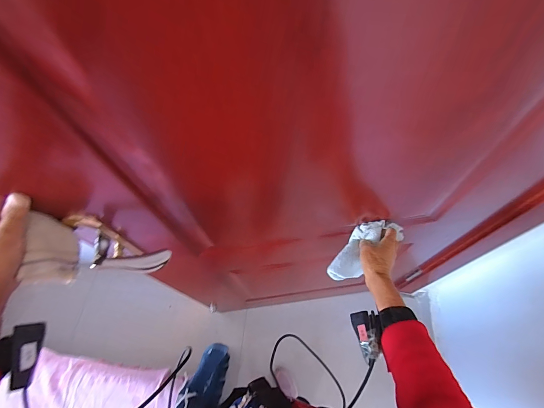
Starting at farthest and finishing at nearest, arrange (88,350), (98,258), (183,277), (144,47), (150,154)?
(88,350) > (183,277) > (150,154) > (144,47) > (98,258)

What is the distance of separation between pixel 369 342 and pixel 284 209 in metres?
0.790

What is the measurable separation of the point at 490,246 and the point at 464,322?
36.7cm

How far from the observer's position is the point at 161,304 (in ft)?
4.572

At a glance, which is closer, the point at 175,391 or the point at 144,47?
the point at 144,47

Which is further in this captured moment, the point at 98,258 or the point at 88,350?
the point at 88,350

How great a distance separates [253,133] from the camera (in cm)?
100.4

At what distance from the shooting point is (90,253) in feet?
1.429

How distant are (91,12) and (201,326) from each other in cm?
120.9

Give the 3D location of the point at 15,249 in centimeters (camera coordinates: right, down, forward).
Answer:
(-30.6, 5.5, 34.4)

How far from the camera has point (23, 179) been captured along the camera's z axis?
0.391 meters

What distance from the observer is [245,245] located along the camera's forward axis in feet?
3.963

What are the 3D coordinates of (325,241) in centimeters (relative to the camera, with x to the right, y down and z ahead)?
(21.9, 15.4, 118.2)

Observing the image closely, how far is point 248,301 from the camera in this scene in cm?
122.2

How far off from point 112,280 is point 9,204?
121.1 centimetres

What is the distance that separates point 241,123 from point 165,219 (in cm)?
60.2

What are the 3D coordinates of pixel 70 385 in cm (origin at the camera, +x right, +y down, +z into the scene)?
(-59.7, 53.9, 85.5)

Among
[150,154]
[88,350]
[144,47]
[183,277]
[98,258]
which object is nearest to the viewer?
[98,258]

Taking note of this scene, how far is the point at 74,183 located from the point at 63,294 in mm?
1179

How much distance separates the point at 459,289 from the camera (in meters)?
1.028

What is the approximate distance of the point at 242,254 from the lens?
47.44 inches

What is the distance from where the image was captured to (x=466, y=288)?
3.246 ft

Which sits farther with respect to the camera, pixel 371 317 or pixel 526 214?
pixel 526 214
